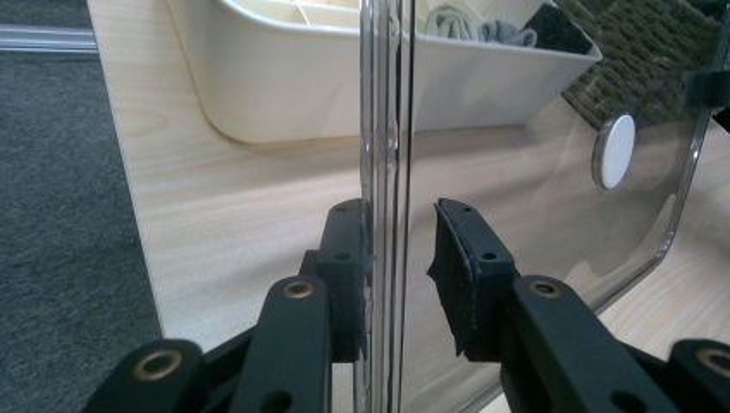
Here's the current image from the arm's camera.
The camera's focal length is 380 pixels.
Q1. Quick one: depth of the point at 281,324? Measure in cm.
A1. 6.3 cm

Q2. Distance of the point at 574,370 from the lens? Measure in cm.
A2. 5.2 cm

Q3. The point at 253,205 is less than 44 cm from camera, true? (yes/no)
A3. yes

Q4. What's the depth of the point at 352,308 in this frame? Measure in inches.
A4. 3.1 in

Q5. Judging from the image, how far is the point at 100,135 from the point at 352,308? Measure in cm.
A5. 103.3 cm

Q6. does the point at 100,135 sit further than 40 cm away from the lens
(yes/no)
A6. yes

